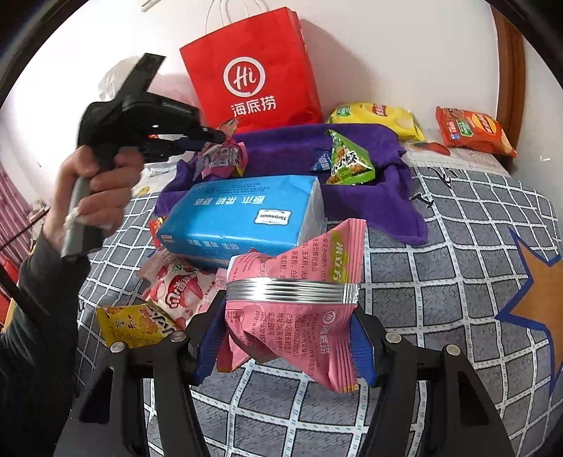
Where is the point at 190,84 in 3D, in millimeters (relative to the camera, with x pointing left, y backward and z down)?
(240, -407, -392)

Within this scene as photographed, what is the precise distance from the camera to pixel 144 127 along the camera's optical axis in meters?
0.15

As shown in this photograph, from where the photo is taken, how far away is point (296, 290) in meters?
0.09

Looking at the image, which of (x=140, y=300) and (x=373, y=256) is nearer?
(x=373, y=256)

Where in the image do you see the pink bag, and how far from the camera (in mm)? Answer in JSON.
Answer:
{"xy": [299, 316], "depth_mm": 85}

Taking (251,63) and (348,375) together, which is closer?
(348,375)

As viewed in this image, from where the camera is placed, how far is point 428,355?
63 millimetres

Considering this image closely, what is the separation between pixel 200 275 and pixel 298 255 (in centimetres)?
14.0

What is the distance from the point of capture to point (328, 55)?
0.32m

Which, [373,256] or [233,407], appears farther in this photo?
[373,256]

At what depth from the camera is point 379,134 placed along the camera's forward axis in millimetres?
300

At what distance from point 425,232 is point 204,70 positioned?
454 millimetres

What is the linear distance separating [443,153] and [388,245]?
0.855 ft

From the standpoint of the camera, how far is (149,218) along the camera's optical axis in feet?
1.07

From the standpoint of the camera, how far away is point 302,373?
13.4 centimetres

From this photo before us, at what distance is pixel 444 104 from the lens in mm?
318

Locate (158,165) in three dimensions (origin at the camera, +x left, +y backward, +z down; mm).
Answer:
(324, -465, -188)

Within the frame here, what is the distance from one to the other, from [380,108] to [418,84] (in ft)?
0.40
